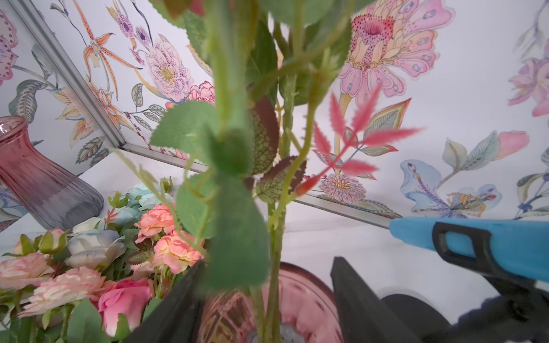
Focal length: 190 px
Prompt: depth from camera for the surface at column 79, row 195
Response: 15.6 in

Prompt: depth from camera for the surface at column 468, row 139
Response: 10.1 in

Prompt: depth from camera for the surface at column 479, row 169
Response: 10.8 in

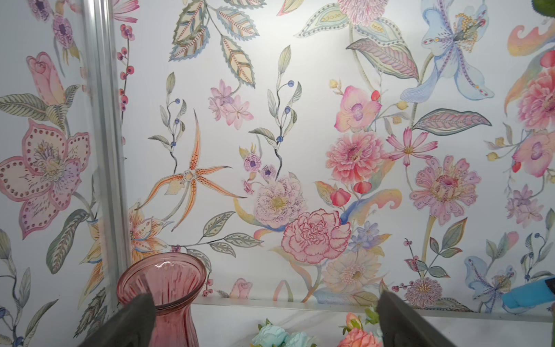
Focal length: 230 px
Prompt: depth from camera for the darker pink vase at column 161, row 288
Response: 11.8 in

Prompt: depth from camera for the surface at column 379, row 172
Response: 20.2 in

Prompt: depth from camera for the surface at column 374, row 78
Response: 18.6 in

